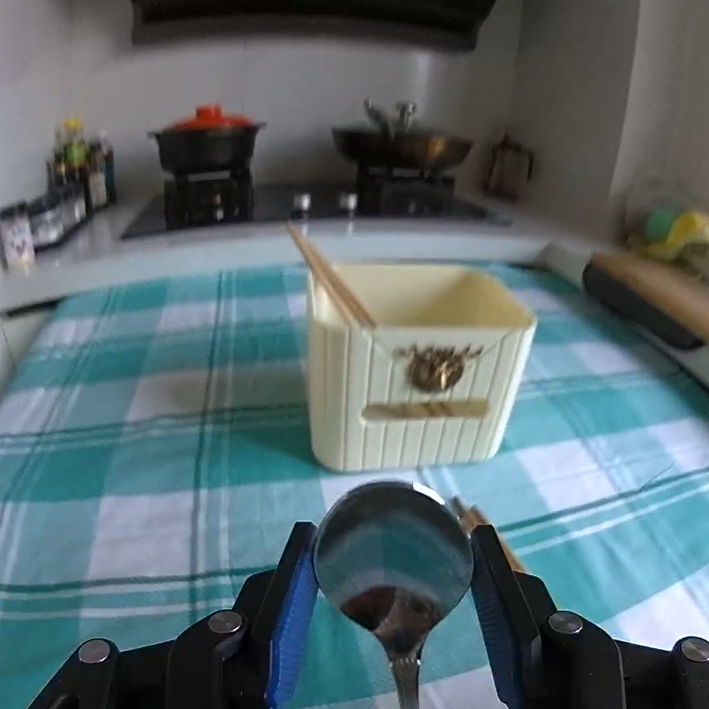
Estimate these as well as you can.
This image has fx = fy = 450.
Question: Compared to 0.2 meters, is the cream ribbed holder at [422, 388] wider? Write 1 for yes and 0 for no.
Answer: 0

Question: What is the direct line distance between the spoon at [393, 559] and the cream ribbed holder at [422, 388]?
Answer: 0.201 meters

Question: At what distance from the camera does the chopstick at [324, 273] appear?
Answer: 0.349 meters

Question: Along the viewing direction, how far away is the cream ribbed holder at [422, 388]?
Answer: 0.308 meters

